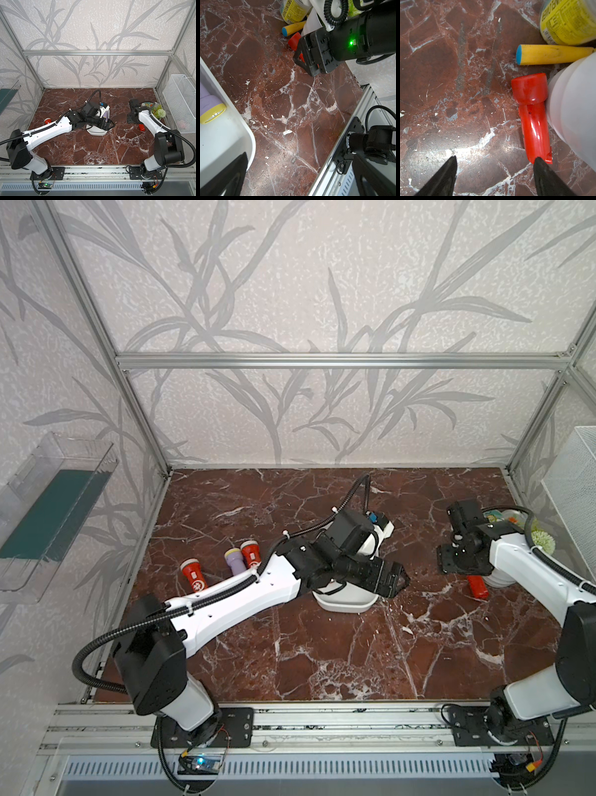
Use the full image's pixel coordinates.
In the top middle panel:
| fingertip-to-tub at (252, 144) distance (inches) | 5.2 |
